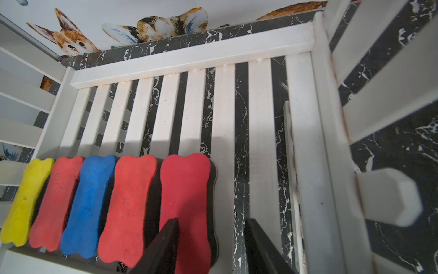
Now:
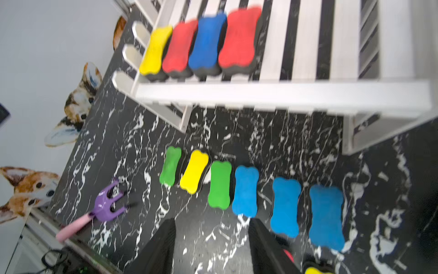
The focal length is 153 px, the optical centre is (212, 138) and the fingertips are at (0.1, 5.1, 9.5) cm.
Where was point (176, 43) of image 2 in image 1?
[52, 196]
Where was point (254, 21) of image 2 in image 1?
[146, 186]
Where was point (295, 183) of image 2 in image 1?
out of view
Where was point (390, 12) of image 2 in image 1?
[309, 183]
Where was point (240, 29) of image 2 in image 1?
[130, 196]
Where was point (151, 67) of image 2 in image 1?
[16, 235]
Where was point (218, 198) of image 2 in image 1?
out of view
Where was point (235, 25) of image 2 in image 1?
[125, 185]
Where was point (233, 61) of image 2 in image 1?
[116, 257]
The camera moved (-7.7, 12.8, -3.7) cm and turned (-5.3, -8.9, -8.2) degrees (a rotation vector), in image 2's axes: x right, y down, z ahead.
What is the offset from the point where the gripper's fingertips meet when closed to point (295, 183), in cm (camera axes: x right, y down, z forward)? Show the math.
Same point in image 1: out of view, so can't triangulate
Depth by eye ≈ 22.2 cm
Right of the camera ≈ 12.1 cm
Down from the camera ≈ 6.0 cm
Offset = (right, down, depth) - fingertips = (12.1, 6.0, 22.2) - (0.1, 5.1, 9.5) = (12.0, 0.9, 12.7) cm
Would the fingertips close on that exact spot? no
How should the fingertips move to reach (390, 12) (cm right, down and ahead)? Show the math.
Same point in image 1: (309, 183)
Lens distortion: small
With the camera's turn undone = (309, 183) rotated by (5.3, 8.9, 8.2) degrees = (335, 188)
Disparity in y = 188 - 12 = 176 px
Pixels from centre = 188 - 138 = 50 px
Depth = (focal length * move down - pixels from centre * move ahead) / disparity = (153 * 12.8 - 50 * (-3.7)) / 176 = (1958.4 - (-185)) / 176 = 2143.4 / 176 = 12.2 cm
Right of the camera ≈ 14.2 cm
Down from the camera ≈ -9.4 cm
Offset = (right, down, depth) - fingertips = (14.2, -9.4, 12.2) - (0.1, 5.1, 9.5) = (14.1, -14.5, 2.7) cm
Would the fingertips close on that exact spot? no
